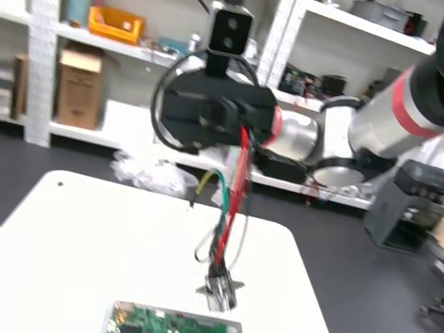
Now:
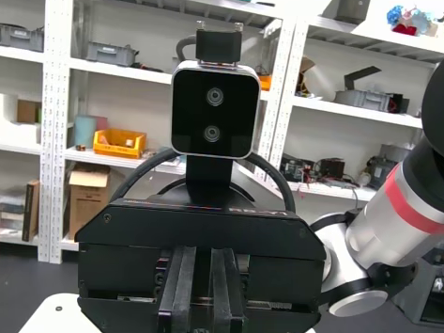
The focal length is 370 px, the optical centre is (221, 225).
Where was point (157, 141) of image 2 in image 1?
[156, 29]
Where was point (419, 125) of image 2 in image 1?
[430, 51]
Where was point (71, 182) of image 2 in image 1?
[63, 61]
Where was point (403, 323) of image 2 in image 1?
[368, 245]
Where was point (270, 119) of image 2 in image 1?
[280, 22]
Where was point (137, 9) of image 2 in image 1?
out of view
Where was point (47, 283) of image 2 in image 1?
[35, 165]
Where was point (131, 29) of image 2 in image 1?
out of view
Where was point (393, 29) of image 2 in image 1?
out of view
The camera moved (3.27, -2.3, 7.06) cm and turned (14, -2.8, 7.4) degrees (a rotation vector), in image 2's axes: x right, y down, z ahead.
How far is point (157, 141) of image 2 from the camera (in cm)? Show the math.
In image 1: (156, 29)
Lens distortion: small
Without the rotation = (156, 29) rotated by (-14, 2.8, -7.4) degrees = (163, 142)
Parallax in x = 163 - 157 = 6 px, too small to triangulate
Depth: about 304.7 cm
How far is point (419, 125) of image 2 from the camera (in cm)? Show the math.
In image 1: (430, 51)
Lens distortion: small
Without the rotation = (430, 51) rotated by (-14, 2.8, -7.4) degrees = (418, 124)
Parallax in x = 418 - 419 = -1 px, too small to triangulate
Depth: about 276.5 cm
